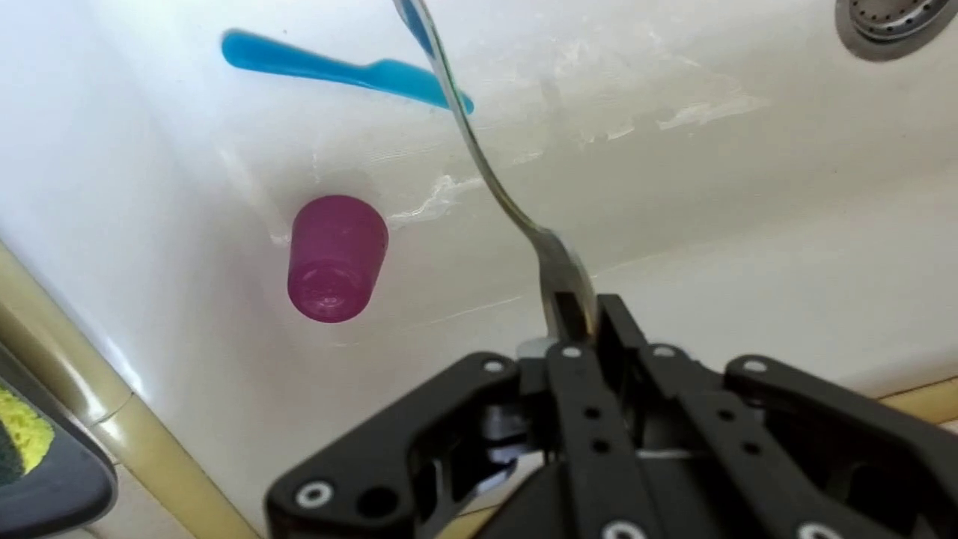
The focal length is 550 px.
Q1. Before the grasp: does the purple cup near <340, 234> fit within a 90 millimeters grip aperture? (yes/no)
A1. yes

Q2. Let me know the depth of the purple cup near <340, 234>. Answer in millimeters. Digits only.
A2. 400

